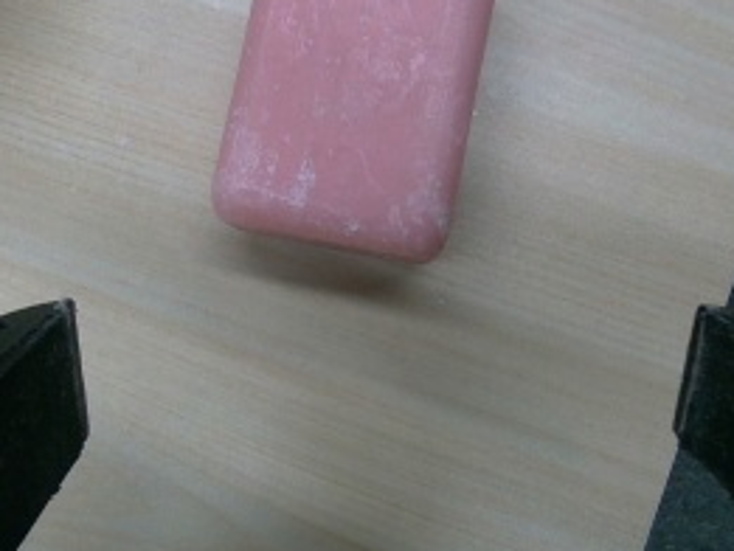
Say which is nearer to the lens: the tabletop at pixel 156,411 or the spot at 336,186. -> spot at 336,186
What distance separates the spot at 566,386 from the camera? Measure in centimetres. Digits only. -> 15.7
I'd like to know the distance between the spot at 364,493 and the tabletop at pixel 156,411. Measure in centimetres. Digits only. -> 5.8
